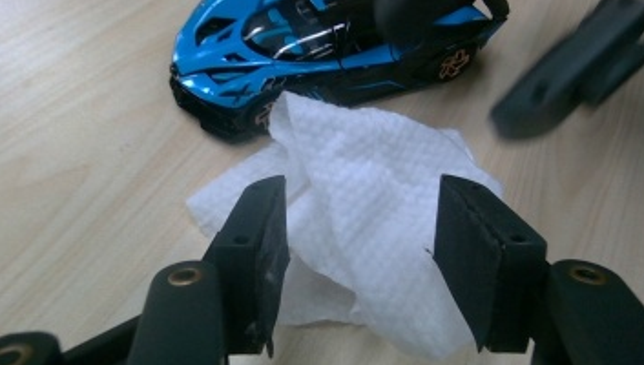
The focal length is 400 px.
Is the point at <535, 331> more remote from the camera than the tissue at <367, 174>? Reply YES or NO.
NO
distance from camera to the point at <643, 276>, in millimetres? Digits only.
148
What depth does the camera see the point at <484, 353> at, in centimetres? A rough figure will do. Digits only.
13
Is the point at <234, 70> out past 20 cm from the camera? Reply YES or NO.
NO
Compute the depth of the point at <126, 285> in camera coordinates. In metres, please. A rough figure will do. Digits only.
0.13
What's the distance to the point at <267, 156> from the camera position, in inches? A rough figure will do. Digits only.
6
